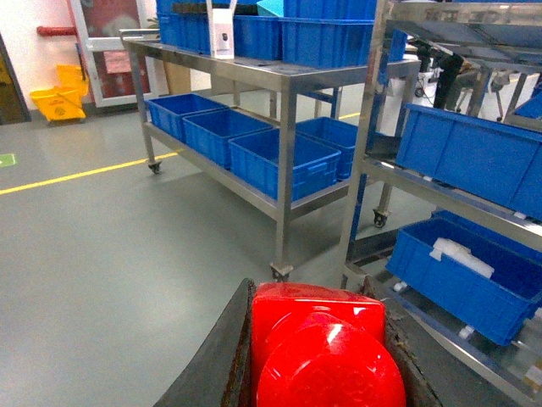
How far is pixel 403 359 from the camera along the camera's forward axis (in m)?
0.070

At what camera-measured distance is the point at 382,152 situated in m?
1.118

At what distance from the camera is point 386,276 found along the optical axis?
4.377 ft

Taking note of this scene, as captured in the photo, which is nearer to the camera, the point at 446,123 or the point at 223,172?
the point at 446,123

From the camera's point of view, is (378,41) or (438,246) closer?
(378,41)

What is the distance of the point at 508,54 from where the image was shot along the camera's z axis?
3.147 feet

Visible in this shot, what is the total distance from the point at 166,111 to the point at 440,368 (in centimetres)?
213.8

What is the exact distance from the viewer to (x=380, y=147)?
111.9 cm

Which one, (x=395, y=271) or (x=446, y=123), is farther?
(x=395, y=271)

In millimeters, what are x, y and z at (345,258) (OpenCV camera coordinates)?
(251, 167, 1232)

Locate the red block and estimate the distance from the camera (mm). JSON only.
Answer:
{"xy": [325, 352], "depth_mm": 65}

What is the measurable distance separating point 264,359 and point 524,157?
0.909 metres

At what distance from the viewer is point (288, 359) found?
0.067m

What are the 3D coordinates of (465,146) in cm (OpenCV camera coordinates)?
(48.3, -16.8, 86.1)

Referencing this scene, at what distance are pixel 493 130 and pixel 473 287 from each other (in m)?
0.468

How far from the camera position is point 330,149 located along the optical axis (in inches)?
60.40

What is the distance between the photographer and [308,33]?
1318 mm

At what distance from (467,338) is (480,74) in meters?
1.000
